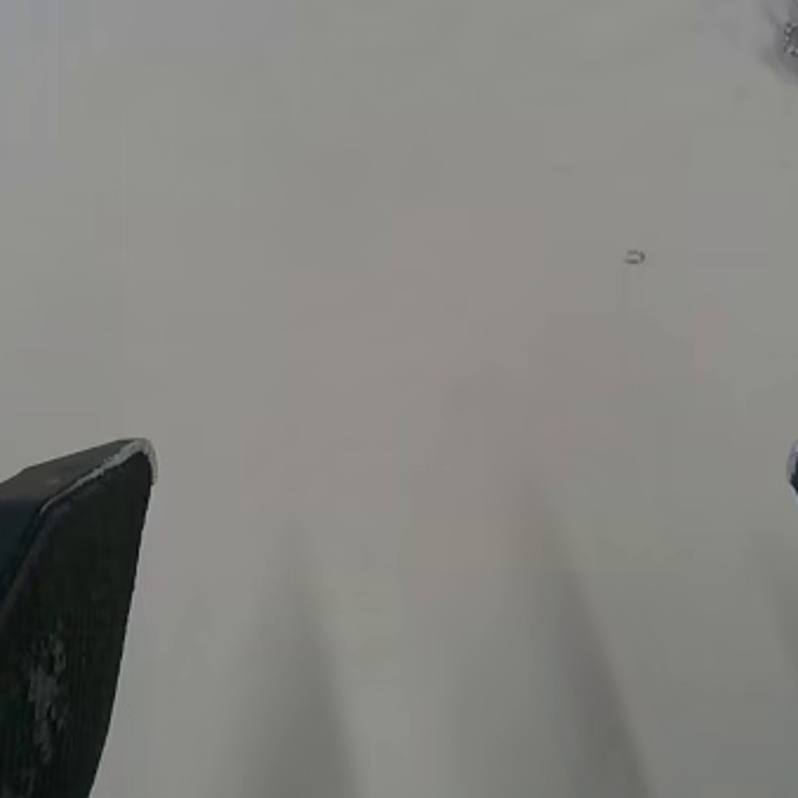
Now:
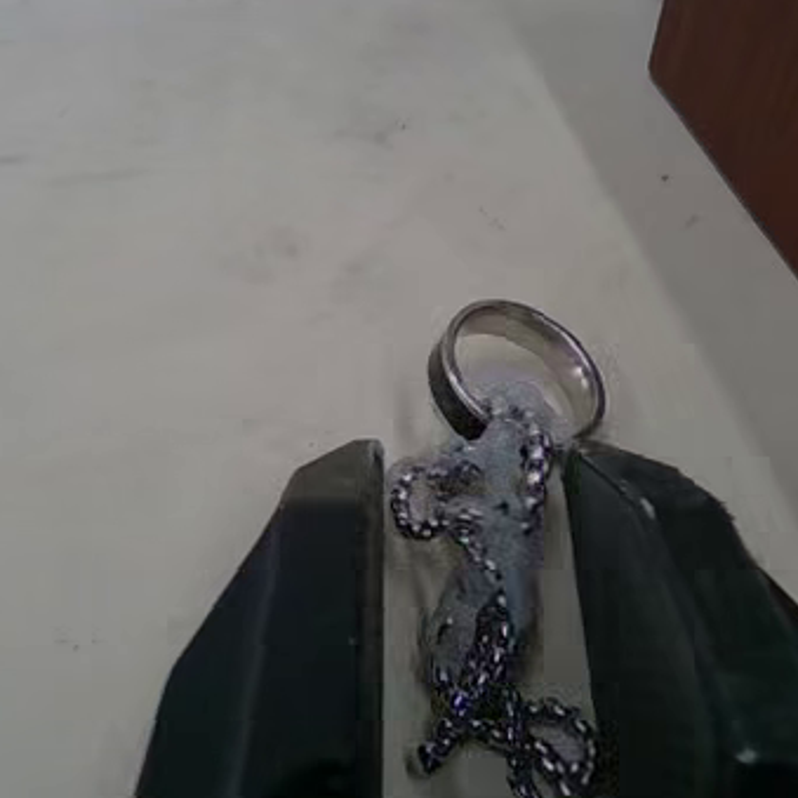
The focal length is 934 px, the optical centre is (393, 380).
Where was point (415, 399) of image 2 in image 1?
[775, 5]
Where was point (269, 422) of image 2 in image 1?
[710, 22]
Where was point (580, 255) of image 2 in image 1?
out of view
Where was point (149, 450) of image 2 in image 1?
[653, 39]
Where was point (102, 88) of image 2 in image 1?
out of view
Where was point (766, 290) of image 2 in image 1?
out of view
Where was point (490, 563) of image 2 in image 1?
out of view
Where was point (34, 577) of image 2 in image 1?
[625, 93]
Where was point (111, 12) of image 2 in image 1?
out of view
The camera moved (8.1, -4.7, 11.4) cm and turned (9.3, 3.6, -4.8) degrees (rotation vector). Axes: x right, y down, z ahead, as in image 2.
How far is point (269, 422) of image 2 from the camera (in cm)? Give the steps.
Match in image 1: (710, 22)
Lens distortion: small
Without the rotation = (710, 22) rotated by (-9.3, -3.6, 4.8) degrees = (654, 215)
Disparity in x = 654 - 269 = 385 px
Pixels from centre = 654 - 393 = 261 px
Depth = (focal length × move right - pixels from centre × move ahead) / disparity = (934 × 8.1 - 261 × 11.4) / 385 = (7565.4 - 2975.4) / 385 = 4590 / 385 = 11.9 cm
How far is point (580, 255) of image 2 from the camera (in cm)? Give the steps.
Match in image 1: out of view, so can't triangulate
Estimated depth ≈ 14.2 cm
